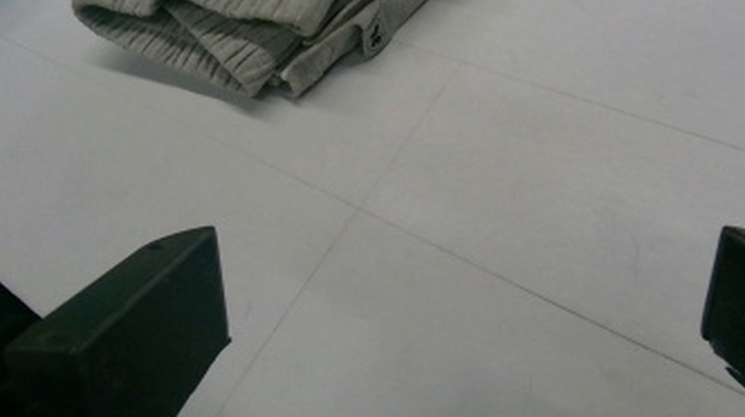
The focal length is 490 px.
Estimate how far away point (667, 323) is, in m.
0.17
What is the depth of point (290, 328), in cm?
19.2
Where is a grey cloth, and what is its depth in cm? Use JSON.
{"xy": [247, 14], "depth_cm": 22.4}
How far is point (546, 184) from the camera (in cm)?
20.3
